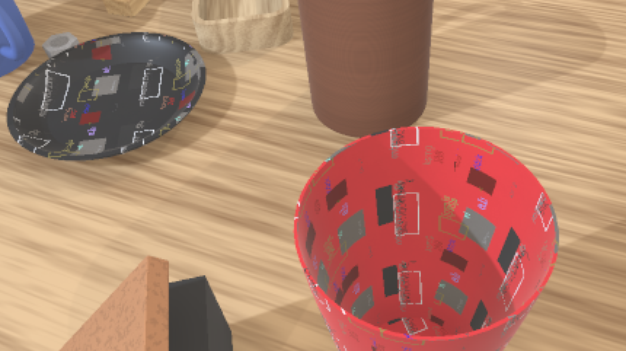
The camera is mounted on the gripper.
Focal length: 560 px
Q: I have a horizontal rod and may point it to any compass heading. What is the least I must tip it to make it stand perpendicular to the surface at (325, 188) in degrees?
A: approximately 4 degrees
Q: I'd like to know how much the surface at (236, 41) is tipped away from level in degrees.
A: approximately 90 degrees
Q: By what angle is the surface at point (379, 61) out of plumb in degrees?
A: approximately 0 degrees
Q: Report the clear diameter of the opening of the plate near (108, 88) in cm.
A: approximately 14.1 cm
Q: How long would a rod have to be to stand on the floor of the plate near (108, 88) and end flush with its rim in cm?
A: approximately 1.5 cm
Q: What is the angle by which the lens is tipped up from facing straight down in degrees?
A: approximately 42 degrees
